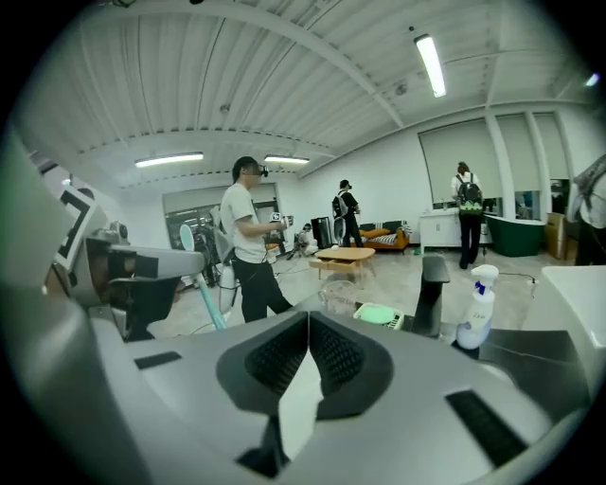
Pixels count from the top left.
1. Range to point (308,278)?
245.5 cm
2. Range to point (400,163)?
269.4 cm
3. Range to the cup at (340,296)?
40.2 cm
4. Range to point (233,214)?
84.6 cm
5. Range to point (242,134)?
205.1 cm
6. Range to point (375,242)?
290.8 cm
